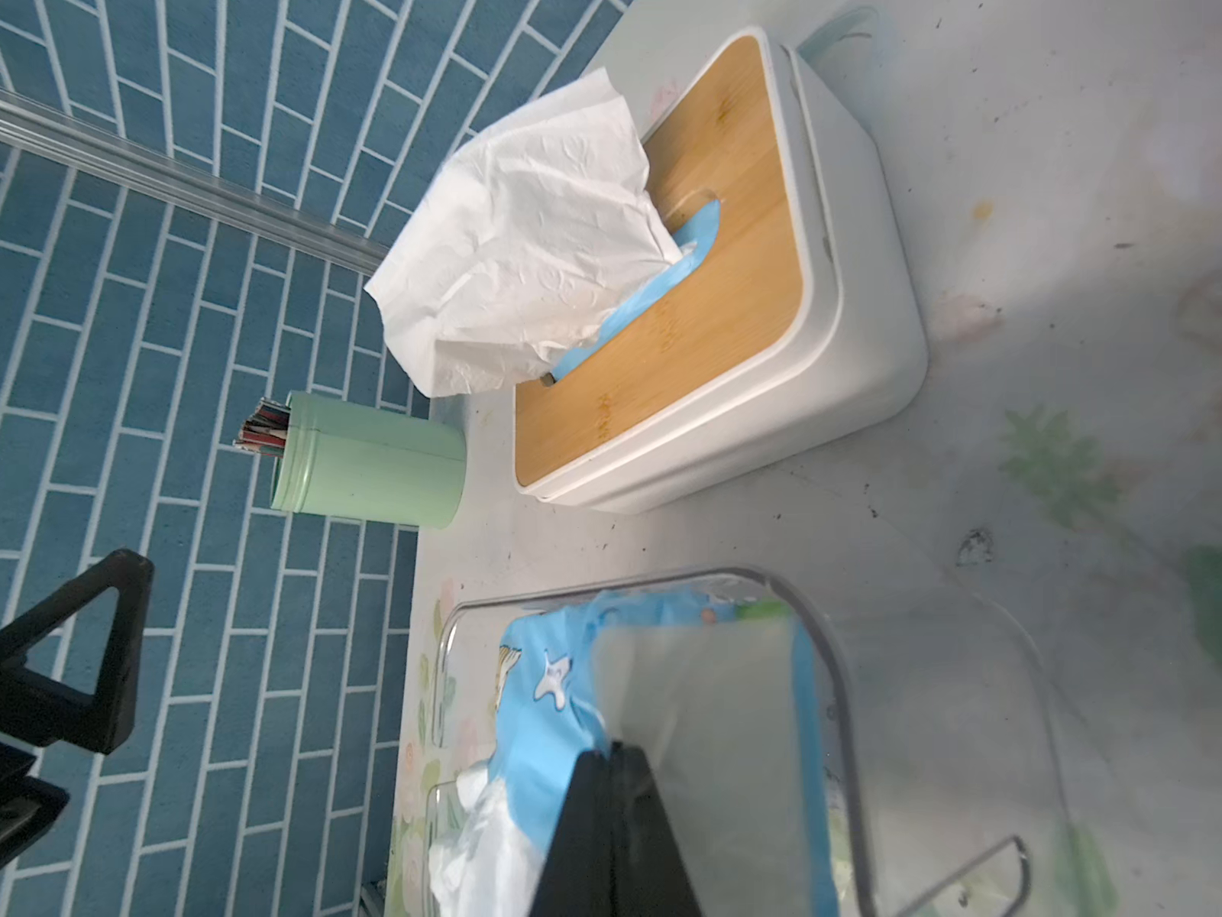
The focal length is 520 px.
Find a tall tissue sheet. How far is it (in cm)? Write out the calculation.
Pixel: (532, 240)
Opposite edges: (386, 341), (646, 159)
Size in the image = √((646 - 386)² + (341 - 159)²) = 317 px
Real size ≈ 12.4 cm
Distance from the camera = focal length × real size / size in the image = 520 × 12.4 / 317 = 20.3 cm
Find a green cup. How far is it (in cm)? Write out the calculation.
Pixel: (370, 463)
Opposite edges: (361, 518), (381, 410)
Size in the image = √((381 - 361)² + (518 - 410)²) = 110 px
Real size ≈ 9.8 cm
Distance from the camera = focal length × real size / size in the image = 520 × 9.8 / 110 = 46.3 cm
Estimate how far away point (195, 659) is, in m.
0.538
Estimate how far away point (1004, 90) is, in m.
0.176
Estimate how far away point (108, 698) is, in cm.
21.1
